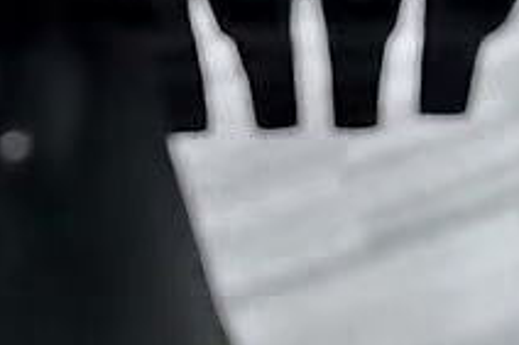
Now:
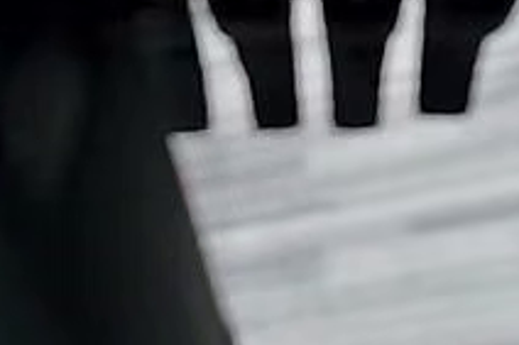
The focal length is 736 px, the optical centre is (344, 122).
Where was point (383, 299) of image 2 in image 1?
out of view
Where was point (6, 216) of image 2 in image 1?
on the gripper
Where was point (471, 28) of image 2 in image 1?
on the gripper
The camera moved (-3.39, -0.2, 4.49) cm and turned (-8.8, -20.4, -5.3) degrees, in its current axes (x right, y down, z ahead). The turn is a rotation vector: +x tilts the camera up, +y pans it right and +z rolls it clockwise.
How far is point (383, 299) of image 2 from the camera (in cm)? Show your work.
In image 1: out of view, so can't triangulate
Estimated depth ≈ 63.8 cm
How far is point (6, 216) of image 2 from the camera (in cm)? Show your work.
In image 1: it moves with the camera, so can't triangulate
Estimated depth ≈ 6.8 cm
